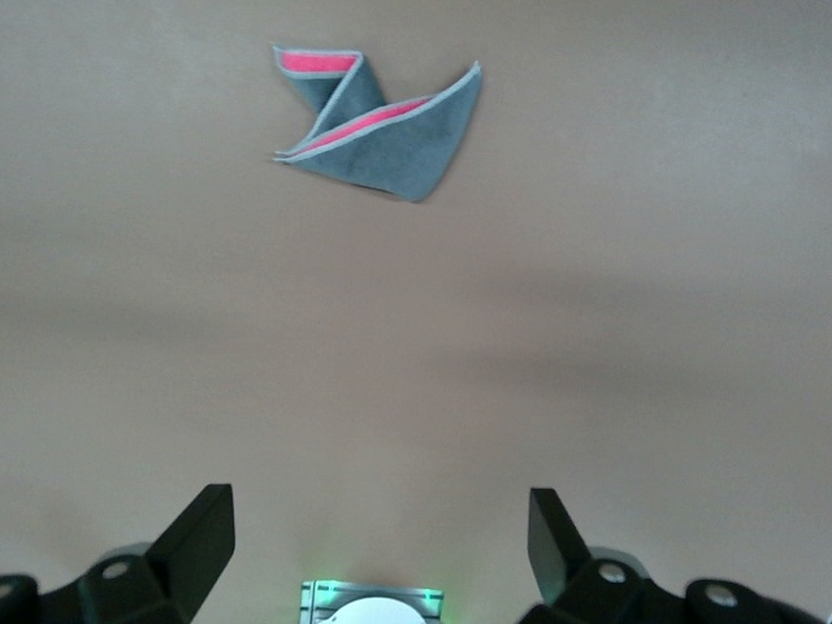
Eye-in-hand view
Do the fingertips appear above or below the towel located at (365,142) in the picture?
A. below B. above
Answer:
A. below
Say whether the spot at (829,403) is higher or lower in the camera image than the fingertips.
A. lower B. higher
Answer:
B. higher
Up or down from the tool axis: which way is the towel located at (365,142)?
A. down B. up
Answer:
B. up
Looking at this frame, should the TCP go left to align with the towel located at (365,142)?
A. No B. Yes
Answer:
B. Yes
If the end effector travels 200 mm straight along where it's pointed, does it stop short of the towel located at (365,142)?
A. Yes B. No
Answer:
A. Yes
